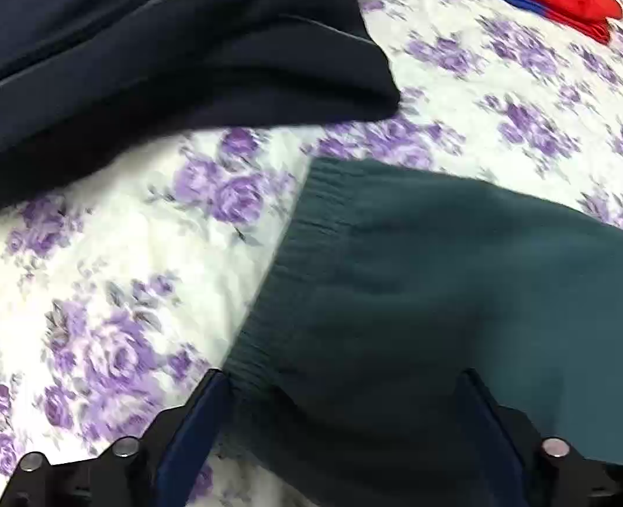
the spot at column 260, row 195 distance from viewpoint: 0.14 meters
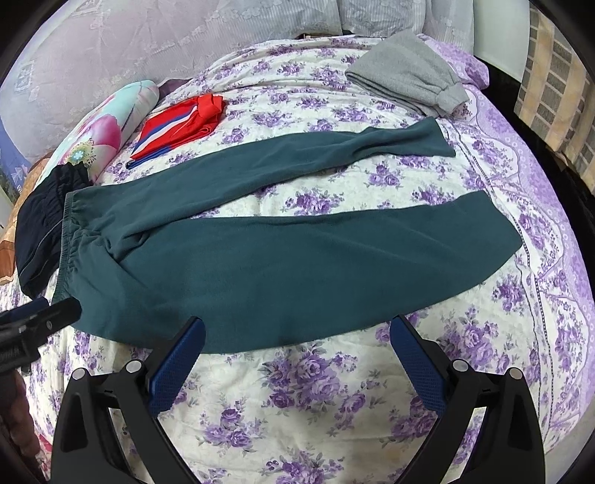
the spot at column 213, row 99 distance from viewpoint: 0.42 meters
